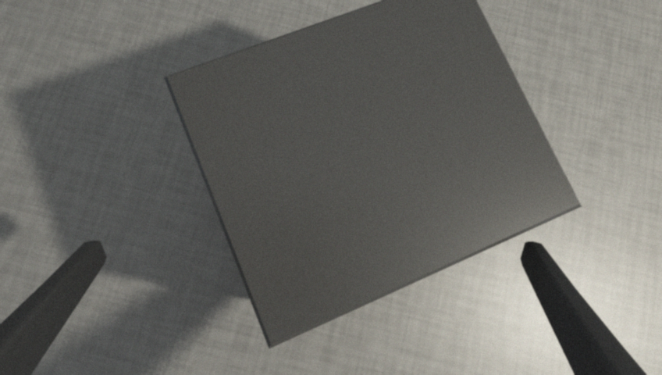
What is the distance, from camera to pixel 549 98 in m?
0.19

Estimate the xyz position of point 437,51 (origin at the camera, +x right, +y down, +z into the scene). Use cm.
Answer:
(2.5, -3.2, 9.8)

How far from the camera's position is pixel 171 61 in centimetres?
17.8

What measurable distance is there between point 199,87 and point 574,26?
18.4 centimetres

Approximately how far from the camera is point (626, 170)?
0.18 metres

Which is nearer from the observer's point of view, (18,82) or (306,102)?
(306,102)

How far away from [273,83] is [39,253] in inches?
5.11

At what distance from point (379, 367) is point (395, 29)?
0.13 meters

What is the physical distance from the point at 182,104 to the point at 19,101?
124mm

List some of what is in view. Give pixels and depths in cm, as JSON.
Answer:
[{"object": "box", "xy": [366, 156], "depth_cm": 9.2}]

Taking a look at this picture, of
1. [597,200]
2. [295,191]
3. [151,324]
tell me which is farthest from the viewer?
[597,200]

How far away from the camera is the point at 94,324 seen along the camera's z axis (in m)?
0.16

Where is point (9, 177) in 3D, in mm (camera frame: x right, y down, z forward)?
(-127, -4, 165)

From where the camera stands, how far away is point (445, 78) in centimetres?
9.7

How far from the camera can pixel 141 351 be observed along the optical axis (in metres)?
0.16

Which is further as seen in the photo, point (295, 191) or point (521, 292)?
point (521, 292)

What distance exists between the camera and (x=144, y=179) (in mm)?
169

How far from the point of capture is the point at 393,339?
0.541ft
